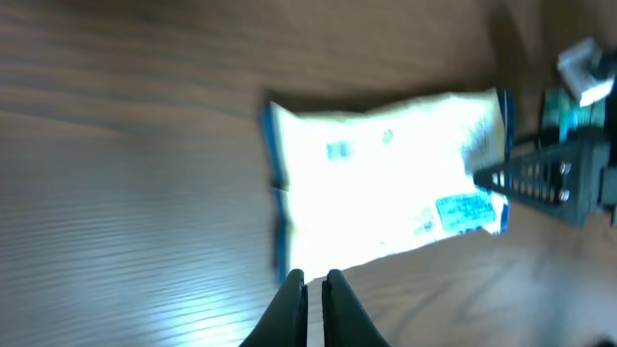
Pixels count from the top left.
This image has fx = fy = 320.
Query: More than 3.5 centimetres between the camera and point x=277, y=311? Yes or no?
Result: yes
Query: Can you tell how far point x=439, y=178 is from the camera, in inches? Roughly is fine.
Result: about 11 inches
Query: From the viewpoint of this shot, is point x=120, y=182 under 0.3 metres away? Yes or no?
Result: yes
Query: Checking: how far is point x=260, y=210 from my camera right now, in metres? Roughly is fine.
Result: about 0.25 metres
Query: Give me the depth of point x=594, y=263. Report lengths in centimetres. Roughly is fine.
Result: about 49 centimetres
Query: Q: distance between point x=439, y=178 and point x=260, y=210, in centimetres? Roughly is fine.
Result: about 16 centimetres
